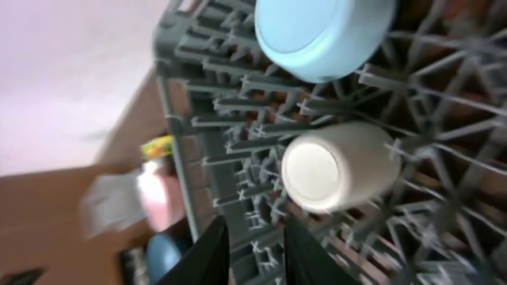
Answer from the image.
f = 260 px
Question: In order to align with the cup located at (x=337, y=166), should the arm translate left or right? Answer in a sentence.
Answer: The cup located at (x=337, y=166) is positioned to the gripper's right.

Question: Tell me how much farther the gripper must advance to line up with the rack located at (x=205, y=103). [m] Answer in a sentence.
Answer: The along-axis distance from the fingertips to the rack located at (x=205, y=103) works out to 0.330 metres.

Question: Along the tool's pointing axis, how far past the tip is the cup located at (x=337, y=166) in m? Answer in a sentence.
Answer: The forward distance from the fingertips along the gripper's axis to the cup located at (x=337, y=166) is 0.080 metres.

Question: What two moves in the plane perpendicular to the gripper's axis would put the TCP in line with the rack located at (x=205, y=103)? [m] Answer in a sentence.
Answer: It's 0.076 metres to the left and 0.045 metres down in the gripper's frame.

